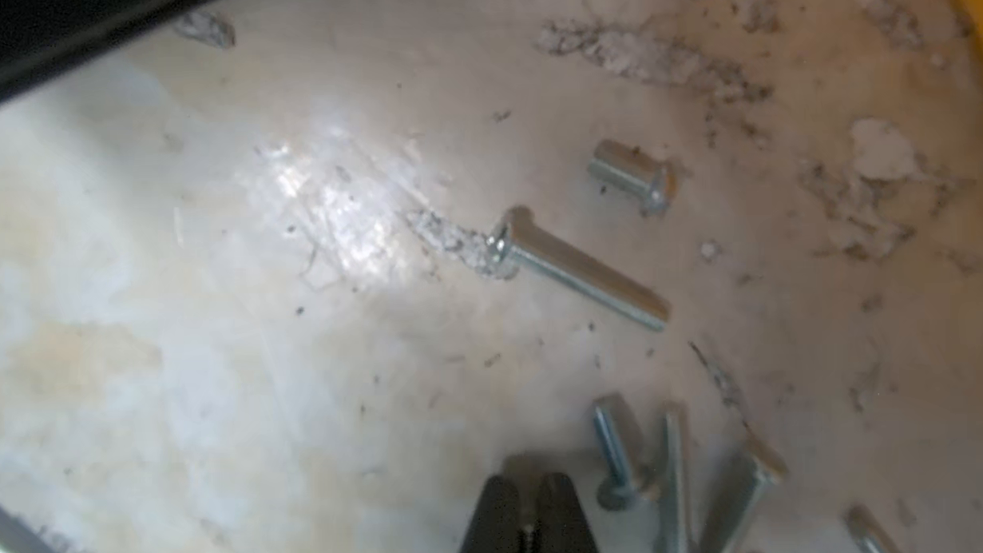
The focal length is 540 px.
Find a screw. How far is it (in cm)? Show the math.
Location: (519, 244)
Edges: (498, 227), (654, 329)
Size in pixels = sqrt((654 - 498)**2 + (329 - 227)**2) = 186 px
True size ~ 3.2 cm
Distance from the camera = focal length * true size / size in pixels = 540 * 3.2 / 186 = 9.3 cm
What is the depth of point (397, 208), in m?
0.090
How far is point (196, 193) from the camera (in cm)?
8.8
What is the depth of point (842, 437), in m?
0.100
